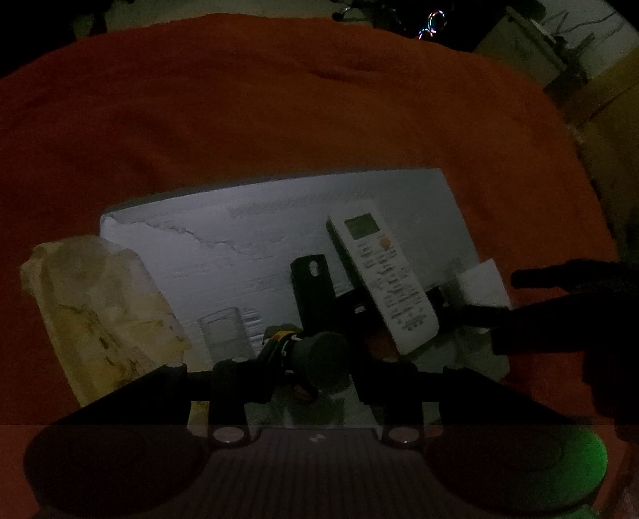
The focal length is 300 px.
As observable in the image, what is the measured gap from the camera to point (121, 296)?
0.141 meters

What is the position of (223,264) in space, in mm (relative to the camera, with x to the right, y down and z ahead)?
(-75, -10, 222)

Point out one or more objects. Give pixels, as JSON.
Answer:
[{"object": "orange-yellow band", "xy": [283, 335]}]

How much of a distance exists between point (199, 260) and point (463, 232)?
26.4 cm

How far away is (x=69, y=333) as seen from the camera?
4.32 inches

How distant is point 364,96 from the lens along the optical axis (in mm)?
370

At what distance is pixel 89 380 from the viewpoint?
109 millimetres

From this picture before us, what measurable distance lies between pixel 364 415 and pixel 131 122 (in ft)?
1.316

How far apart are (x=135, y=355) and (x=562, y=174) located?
0.790 metres

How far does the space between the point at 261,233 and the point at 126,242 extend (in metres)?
0.114

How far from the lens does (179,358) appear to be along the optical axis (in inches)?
6.46

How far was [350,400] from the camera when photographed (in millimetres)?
219

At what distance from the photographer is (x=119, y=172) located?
25.4 centimetres

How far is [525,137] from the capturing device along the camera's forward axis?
1.538 feet

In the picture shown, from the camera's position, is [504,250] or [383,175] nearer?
[383,175]

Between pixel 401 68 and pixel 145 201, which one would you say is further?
pixel 401 68

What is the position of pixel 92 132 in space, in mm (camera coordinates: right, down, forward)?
(-281, -179, 254)

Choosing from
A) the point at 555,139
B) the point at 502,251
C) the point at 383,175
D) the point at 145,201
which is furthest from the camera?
the point at 555,139
